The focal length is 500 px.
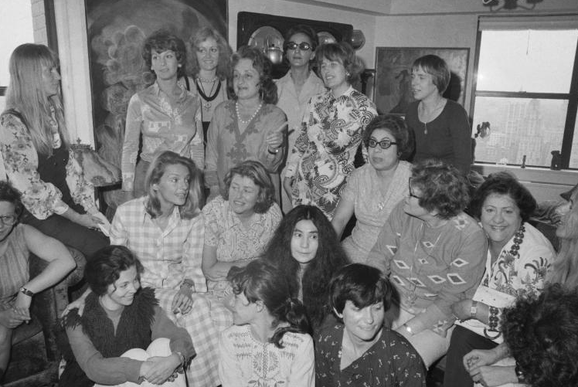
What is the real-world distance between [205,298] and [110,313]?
53 cm

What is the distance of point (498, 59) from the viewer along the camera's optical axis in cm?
676

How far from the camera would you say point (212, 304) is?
2724 mm

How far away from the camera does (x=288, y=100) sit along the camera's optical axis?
4.61 m

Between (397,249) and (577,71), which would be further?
(577,71)

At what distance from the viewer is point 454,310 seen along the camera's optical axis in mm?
2555

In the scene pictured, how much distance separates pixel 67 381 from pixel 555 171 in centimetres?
630

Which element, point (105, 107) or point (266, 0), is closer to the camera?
point (105, 107)

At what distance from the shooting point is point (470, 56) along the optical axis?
6694mm

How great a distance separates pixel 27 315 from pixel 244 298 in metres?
1.33

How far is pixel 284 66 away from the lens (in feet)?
16.6

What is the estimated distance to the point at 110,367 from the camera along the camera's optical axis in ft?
7.16

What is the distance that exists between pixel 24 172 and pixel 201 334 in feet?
4.56

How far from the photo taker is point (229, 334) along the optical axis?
2.16 metres

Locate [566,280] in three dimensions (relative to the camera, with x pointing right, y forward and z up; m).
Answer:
(1.25, 2.26, -0.39)

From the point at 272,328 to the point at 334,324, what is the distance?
305 mm

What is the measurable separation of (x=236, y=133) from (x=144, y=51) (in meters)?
0.89

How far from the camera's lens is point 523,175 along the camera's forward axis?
669 centimetres

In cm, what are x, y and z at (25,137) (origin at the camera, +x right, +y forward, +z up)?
(-151, 288, 32)

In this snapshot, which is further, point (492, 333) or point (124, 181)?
point (124, 181)

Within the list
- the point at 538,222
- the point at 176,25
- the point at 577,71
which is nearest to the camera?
the point at 538,222

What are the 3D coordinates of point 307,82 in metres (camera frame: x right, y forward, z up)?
(0.17, 4.55, 0.99)

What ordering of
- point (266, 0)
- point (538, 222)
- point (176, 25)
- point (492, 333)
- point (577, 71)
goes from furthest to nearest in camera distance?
1. point (577, 71)
2. point (266, 0)
3. point (176, 25)
4. point (538, 222)
5. point (492, 333)
